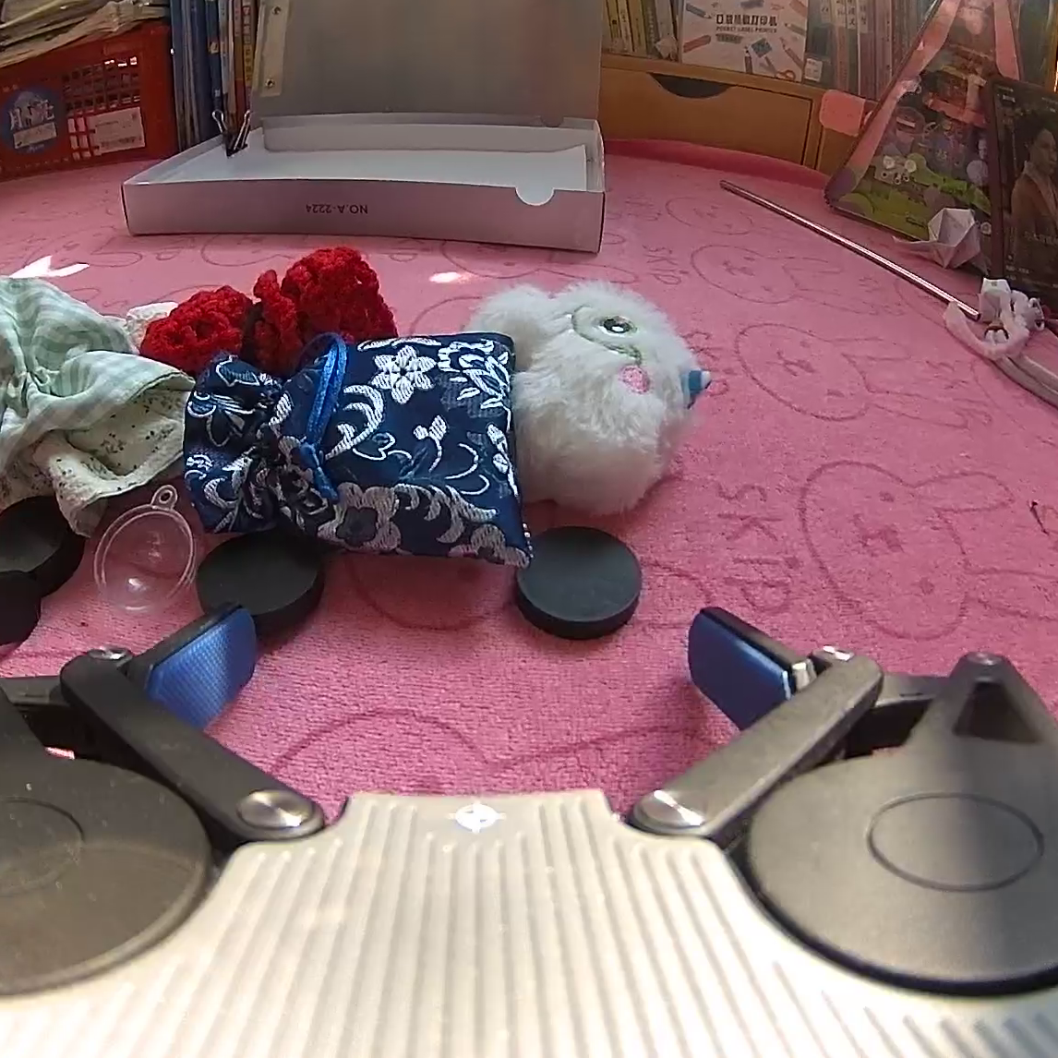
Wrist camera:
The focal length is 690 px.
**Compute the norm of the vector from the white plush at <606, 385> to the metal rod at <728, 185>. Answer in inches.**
They're about 15.7 inches apart.

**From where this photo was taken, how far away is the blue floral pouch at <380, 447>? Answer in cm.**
17.0 centimetres from the camera.

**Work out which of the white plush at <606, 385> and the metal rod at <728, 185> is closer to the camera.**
The white plush sits closer.

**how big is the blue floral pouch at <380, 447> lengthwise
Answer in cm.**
Roughly 8.7 centimetres.

